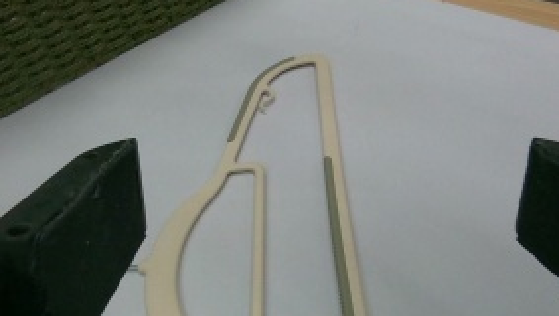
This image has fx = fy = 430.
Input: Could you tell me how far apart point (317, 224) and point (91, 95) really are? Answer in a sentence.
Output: It comes to 262 mm.
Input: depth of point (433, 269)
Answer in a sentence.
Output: Its depth is about 242 mm.
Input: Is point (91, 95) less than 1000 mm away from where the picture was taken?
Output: yep
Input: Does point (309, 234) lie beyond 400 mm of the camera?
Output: nope
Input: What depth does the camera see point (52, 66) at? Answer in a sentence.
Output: It's about 410 mm away.
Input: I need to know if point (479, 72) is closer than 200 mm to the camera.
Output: nope
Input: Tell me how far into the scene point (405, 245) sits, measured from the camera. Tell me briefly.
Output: Roughly 254 mm.
